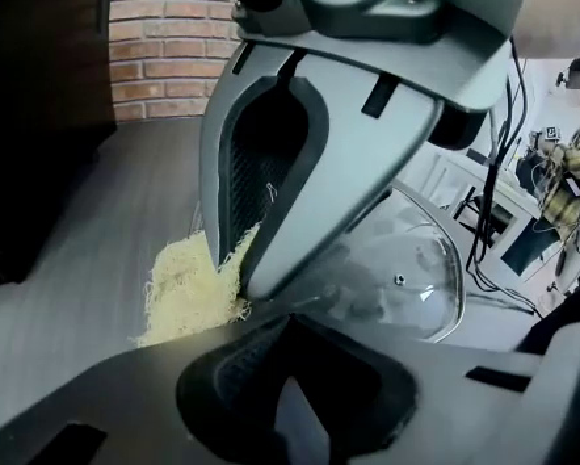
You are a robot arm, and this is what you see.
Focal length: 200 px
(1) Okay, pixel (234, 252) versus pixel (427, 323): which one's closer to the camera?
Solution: Pixel (234, 252).
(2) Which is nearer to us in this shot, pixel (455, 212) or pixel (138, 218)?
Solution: Pixel (138, 218).
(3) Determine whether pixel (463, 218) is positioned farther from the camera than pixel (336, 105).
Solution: Yes.
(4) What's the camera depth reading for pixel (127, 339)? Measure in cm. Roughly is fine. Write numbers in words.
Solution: Ten centimetres.
